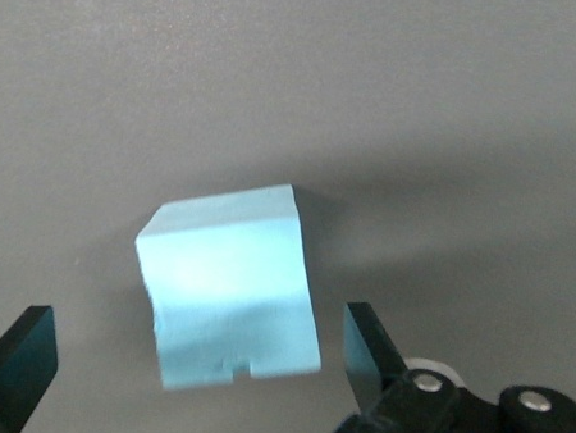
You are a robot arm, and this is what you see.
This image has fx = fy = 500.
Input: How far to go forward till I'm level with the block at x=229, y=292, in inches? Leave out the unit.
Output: 0.3
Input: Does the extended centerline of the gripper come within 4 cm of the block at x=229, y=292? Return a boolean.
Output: true
